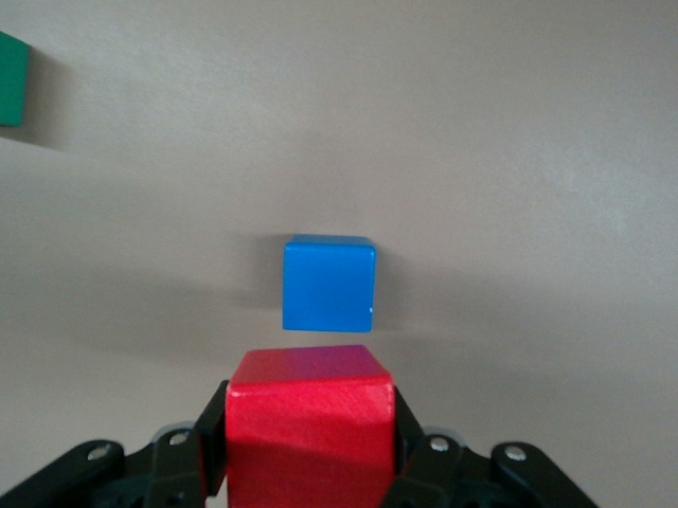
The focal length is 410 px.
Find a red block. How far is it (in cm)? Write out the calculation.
Pixel: (311, 410)
Opposite edges: (227, 427), (394, 427)
Apparent size = 394 - 227 = 167 px
Actual size ~ 5.1 cm
Distance = focal length * actual size / apparent size = 410 * 5.1 / 167 = 12.5 cm
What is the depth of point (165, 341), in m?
0.279
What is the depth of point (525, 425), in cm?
29.7
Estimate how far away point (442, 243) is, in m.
0.272
